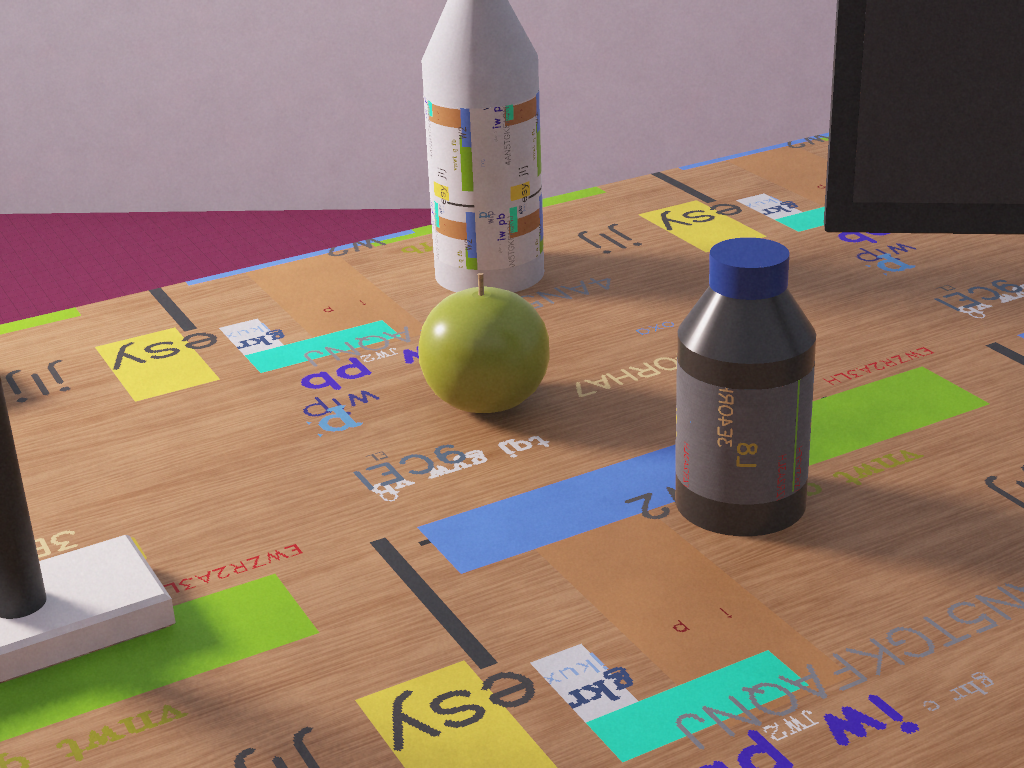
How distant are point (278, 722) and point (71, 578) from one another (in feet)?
0.36

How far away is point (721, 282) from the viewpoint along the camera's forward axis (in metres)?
0.59

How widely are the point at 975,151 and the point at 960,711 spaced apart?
0.19 metres

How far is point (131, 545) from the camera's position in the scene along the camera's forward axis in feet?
1.98

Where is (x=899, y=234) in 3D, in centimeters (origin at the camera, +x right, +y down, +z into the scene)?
(22.1, -8.5, 89.3)

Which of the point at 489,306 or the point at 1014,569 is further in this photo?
the point at 489,306

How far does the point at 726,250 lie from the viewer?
597mm

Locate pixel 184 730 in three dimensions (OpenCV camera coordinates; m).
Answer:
(-0.111, 0.117, 0.529)

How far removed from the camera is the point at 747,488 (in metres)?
0.61

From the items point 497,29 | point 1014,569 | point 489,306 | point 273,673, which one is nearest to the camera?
point 273,673

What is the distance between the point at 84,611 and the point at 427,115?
348mm

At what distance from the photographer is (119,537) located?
2.000ft

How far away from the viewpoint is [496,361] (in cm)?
68.8

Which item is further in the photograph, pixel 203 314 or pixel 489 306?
pixel 203 314

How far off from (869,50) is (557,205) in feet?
1.44

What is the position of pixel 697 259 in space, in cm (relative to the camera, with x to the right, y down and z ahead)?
(10.3, -6.9, 87.1)

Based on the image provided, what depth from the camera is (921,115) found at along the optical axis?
53.1 centimetres

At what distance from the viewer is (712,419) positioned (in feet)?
1.98

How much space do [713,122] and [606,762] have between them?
2.60 m

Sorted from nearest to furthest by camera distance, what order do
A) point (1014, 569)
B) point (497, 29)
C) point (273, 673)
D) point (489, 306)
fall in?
point (273, 673)
point (1014, 569)
point (489, 306)
point (497, 29)

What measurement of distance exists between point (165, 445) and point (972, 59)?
1.262 feet

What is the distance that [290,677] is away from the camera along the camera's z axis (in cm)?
55.2
